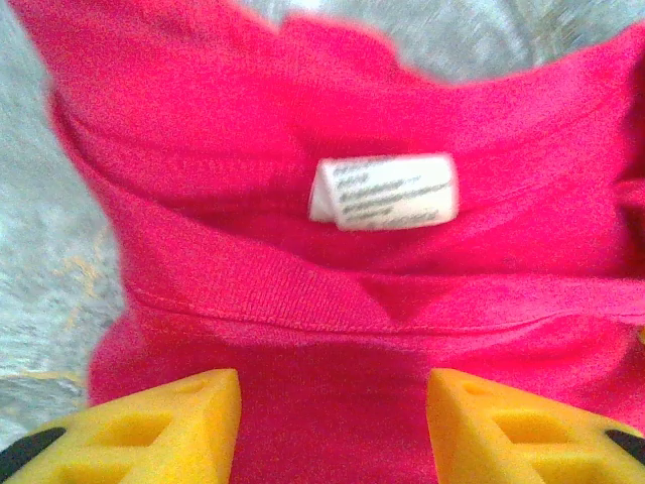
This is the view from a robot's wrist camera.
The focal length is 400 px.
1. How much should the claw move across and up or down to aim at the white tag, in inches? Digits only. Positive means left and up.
-0.5, 1.4
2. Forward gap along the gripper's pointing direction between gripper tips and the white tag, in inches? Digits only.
1.5
